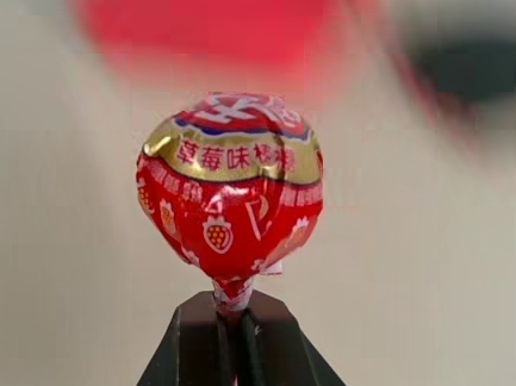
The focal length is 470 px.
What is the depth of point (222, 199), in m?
0.07
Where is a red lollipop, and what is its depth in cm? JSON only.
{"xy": [230, 187], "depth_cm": 7.0}
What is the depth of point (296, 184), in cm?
7.2
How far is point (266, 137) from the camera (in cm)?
7.3
